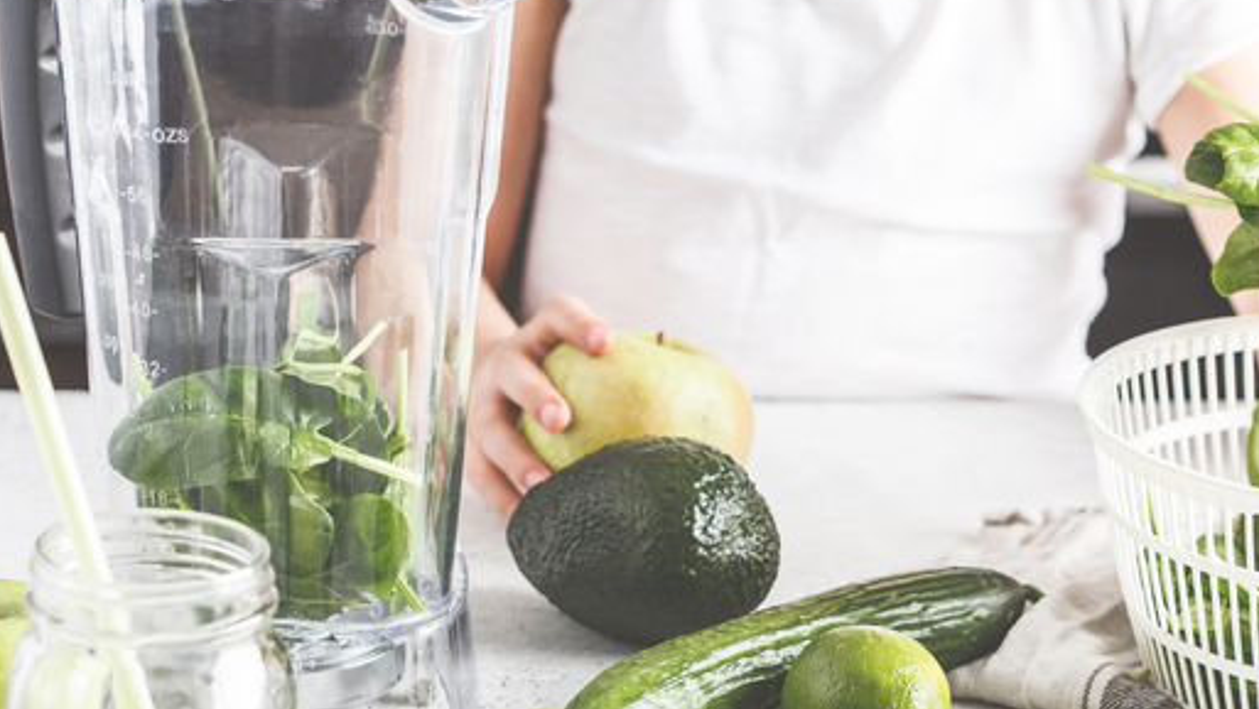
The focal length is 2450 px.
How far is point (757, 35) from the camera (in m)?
1.19
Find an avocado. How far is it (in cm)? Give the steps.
Location: (646, 538)
Opposite edges: (509, 536), (779, 543)
Size in pixels = sqrt((779 - 509)^2 + (543 - 536)^2) = 270 px
Real size ≈ 9.0 cm
Distance from the camera = focal length * real size / size in pixels = 2450 * 9.0 / 270 = 81.7 cm
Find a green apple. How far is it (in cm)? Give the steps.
Location: (644, 398)
Opposite edges: (521, 415), (744, 396)
Size in pixels = sqrt((744 - 521)^2 + (415 - 396)^2) = 224 px
Real size ≈ 8.5 cm
Distance from the camera = focal length * real size / size in pixels = 2450 * 8.5 / 224 = 93.0 cm
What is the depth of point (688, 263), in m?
1.22
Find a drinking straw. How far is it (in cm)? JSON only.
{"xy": [92, 565], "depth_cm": 60.6}
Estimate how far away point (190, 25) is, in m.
0.70
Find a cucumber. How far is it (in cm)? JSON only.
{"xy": [764, 648], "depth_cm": 78.5}
